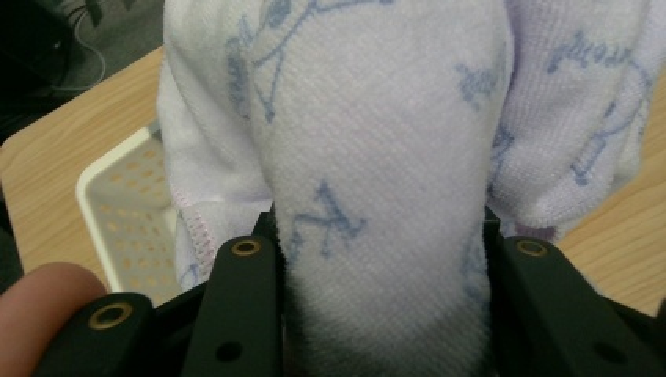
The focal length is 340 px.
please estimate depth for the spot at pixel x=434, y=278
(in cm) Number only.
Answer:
6.8
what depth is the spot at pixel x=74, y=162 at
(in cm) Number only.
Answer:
34.4
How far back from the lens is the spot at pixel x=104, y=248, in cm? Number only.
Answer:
22.3
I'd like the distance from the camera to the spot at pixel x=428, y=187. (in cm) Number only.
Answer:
6.5
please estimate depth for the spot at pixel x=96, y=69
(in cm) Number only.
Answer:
117.5
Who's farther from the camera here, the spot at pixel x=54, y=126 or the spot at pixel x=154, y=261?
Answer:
spot at pixel x=54, y=126
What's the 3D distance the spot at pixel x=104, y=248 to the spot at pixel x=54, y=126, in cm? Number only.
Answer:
22.6
